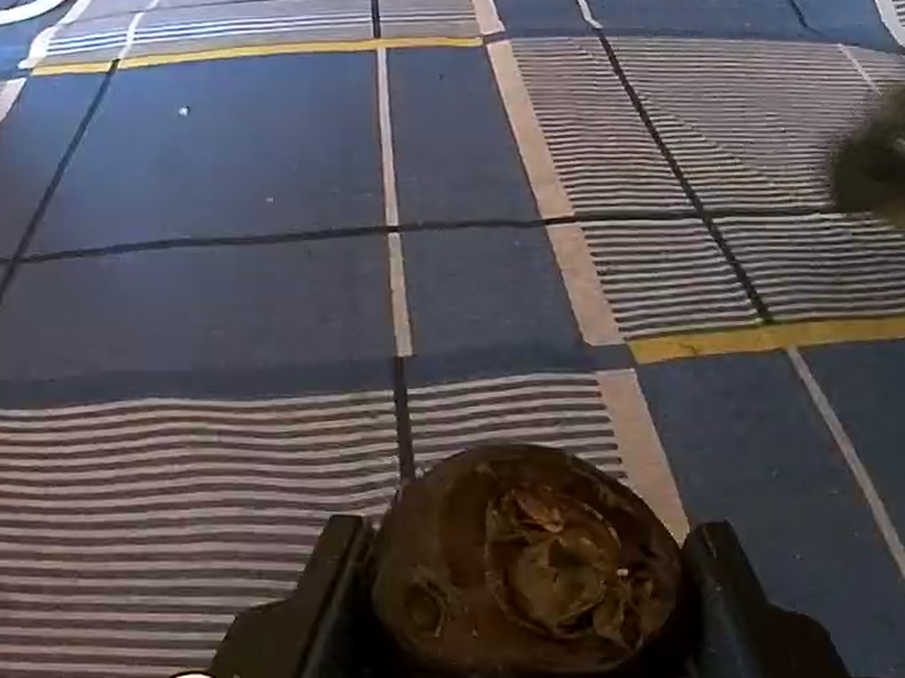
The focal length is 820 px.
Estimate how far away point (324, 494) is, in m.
0.13
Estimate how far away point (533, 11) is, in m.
0.28
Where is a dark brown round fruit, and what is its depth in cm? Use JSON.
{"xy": [528, 592], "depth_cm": 9.6}
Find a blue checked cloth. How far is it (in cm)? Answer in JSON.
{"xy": [357, 183], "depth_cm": 19.9}
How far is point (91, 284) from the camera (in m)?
0.17
